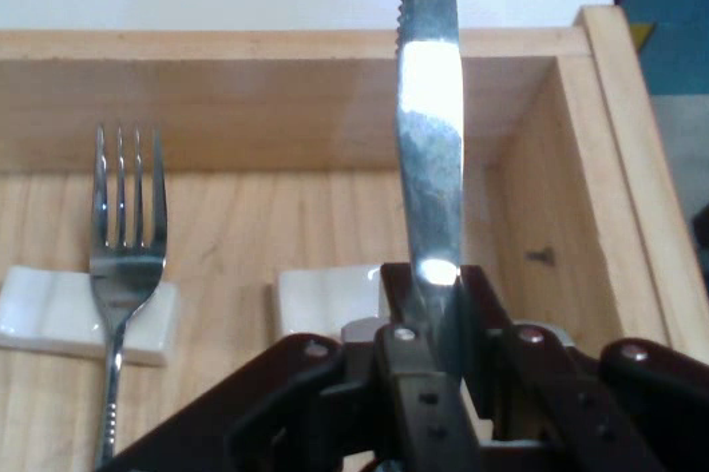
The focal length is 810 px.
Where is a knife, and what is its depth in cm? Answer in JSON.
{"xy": [428, 38], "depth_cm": 18.2}
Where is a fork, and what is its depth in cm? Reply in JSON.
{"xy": [125, 269], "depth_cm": 34.3}
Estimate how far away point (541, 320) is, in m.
0.344
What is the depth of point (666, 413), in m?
0.131
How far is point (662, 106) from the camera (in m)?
1.201
